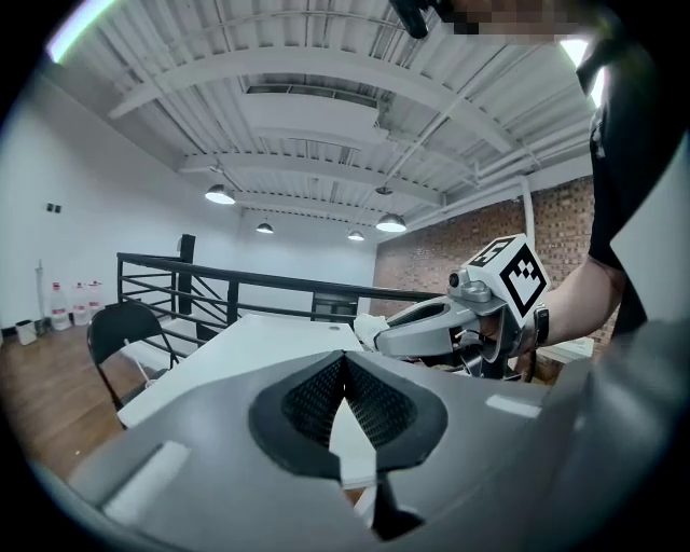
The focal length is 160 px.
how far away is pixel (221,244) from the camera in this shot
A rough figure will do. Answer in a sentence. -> The depth at pixel (221,244) is 14 feet.
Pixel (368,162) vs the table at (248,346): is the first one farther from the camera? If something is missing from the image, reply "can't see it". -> Yes
